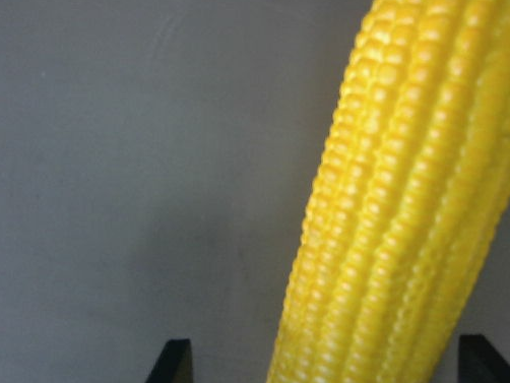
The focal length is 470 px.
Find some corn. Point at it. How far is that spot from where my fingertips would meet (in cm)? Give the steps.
Where the fingertips would meet: pixel (321, 351), depth: about 16.0 cm
Corn: pixel (446, 86), depth: about 10.2 cm
Ahead = object depth - fingertip depth = 10.2 - 16.0 = -5.8 cm
Right of the fingertips: about 2.3 cm
Down from the fingertips: about -7.9 cm
Distance = sqrt(ahead^2 + right^2 + down^2) = sqrt((-5.8)^2 + 2.3^2 + (-7.9)^2) = 10.1 cm
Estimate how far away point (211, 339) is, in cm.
16.4
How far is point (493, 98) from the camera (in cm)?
10.2
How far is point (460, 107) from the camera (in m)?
0.102
